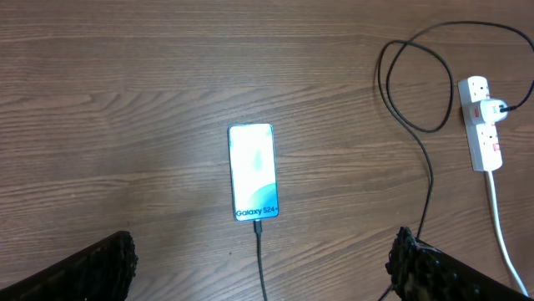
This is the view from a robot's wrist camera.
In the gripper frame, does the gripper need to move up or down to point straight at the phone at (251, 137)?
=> Shift down.
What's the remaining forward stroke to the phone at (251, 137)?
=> About 34.8 centimeters along the axis.
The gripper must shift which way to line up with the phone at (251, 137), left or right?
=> Left!
